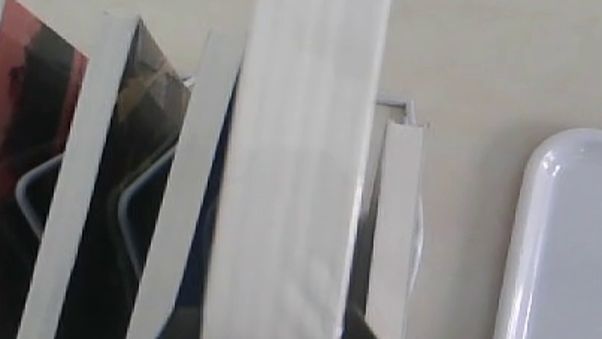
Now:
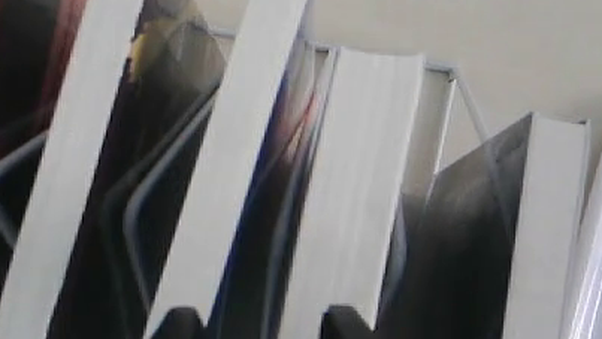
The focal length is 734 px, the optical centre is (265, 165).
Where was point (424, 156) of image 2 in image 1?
hidden
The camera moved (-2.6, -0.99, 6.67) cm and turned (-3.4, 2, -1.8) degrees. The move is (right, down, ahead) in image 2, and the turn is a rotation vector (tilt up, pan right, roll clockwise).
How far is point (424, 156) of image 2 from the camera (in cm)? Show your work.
Same point in image 1: hidden, so can't triangulate
Estimated depth ~ 35.7 cm
